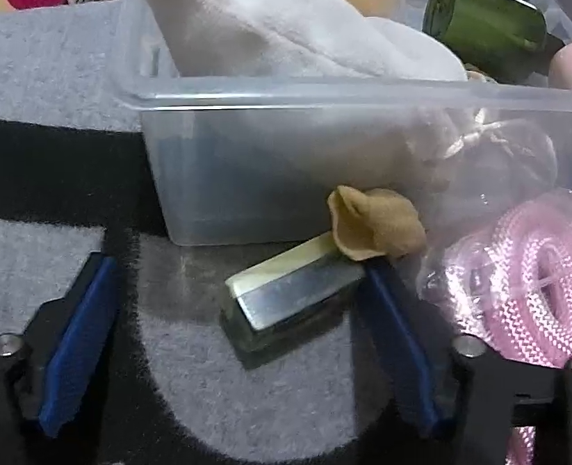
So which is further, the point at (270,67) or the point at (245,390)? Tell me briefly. I think the point at (245,390).
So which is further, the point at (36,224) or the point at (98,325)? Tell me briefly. I think the point at (36,224).
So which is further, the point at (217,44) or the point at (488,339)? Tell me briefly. I think the point at (488,339).
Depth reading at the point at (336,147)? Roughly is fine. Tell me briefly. Around 90 mm.
